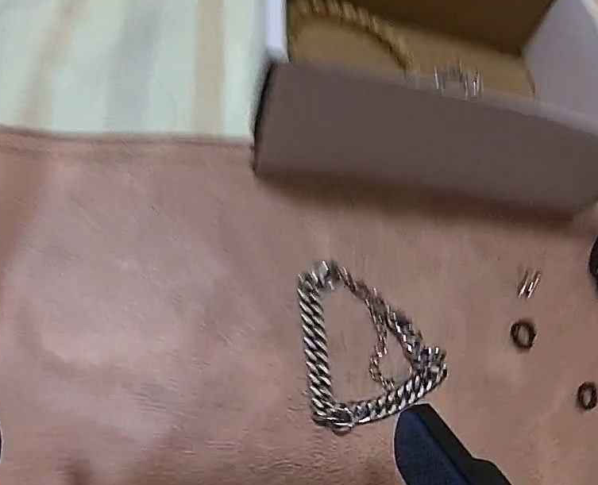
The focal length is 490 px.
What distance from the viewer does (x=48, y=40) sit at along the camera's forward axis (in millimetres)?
203

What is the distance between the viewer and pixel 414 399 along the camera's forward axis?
175 millimetres

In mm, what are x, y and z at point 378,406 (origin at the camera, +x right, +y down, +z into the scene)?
(31, 59, 171)

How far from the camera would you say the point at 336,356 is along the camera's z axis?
175mm

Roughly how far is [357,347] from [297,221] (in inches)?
2.14

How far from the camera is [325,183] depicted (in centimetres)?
19.7

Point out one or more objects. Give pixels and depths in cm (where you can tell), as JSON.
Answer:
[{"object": "blurred box", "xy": [454, 125], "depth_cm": 15.5}, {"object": "pink cloth", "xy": [49, 299], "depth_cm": 15.8}, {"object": "silver chain", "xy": [359, 351]}, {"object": "gold chain", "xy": [351, 23]}]

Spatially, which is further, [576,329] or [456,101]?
[576,329]

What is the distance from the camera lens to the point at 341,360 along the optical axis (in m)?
0.17

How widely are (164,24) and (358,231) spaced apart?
5.47 inches

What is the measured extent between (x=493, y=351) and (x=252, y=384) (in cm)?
10.2

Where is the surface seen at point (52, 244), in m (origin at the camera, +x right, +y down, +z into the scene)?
(-0.092, 0.000, 0.166)

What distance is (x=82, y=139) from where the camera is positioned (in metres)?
0.19

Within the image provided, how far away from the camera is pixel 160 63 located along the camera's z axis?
0.21 meters

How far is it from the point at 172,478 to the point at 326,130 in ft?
0.42

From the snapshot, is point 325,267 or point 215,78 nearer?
point 325,267

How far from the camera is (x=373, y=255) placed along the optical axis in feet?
0.64

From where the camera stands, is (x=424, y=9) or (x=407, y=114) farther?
(x=424, y=9)
